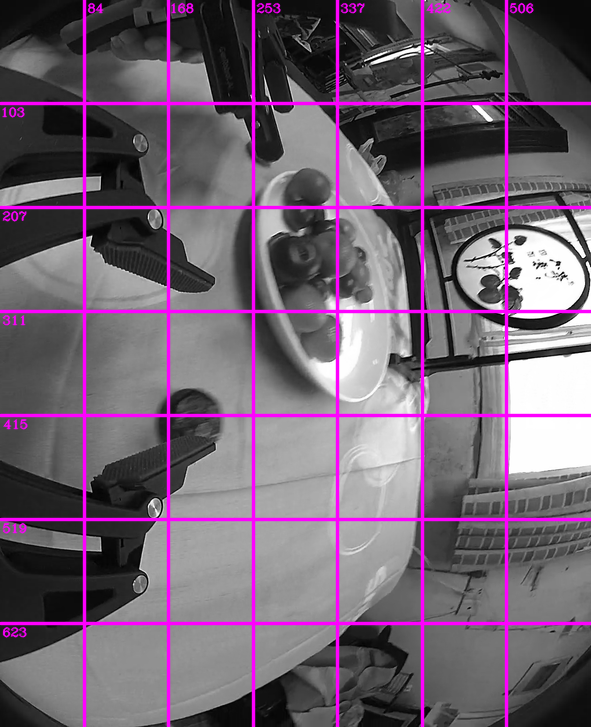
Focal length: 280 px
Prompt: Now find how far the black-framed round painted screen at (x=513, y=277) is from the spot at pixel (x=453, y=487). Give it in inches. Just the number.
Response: 31.9

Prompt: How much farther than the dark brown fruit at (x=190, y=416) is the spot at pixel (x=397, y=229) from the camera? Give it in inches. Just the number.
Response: 15.9

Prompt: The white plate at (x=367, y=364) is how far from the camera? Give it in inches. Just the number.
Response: 13.0

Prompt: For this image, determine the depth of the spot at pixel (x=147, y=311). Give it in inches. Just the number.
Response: 6.2

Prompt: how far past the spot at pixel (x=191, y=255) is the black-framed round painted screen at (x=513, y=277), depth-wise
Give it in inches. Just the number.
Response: 6.6

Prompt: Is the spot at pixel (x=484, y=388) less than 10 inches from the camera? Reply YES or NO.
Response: NO

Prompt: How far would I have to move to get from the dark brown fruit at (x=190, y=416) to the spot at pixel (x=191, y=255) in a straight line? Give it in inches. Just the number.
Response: 4.5

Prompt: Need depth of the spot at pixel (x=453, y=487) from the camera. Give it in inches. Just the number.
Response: 32.7

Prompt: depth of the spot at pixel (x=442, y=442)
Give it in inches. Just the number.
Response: 36.2

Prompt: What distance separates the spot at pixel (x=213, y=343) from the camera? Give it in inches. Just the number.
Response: 7.6

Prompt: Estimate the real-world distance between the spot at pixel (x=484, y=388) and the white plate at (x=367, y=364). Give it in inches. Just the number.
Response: 33.7

